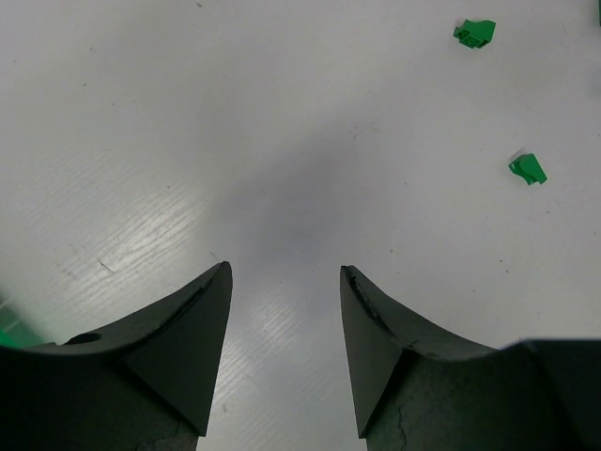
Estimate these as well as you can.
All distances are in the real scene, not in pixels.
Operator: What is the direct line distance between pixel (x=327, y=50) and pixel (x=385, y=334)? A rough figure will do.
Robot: 30 centimetres
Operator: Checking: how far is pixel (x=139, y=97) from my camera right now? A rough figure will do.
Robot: 29 centimetres
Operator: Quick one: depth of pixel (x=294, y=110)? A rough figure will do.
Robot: 32 centimetres
